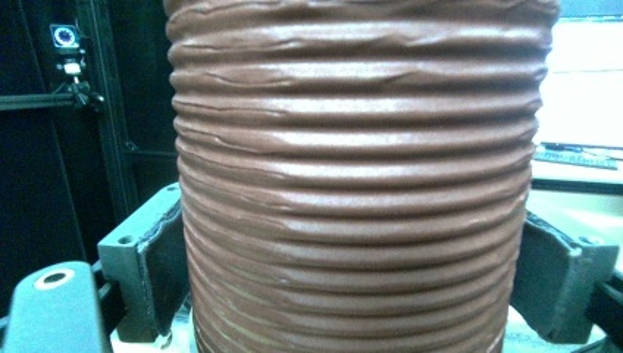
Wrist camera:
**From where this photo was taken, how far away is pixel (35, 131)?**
106 cm

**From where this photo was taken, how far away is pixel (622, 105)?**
146 cm

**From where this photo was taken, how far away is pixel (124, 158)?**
131 cm

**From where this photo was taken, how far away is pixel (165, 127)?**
129 cm

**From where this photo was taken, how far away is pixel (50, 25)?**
106 cm

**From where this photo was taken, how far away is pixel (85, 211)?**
126 cm

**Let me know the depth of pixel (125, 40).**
121 cm

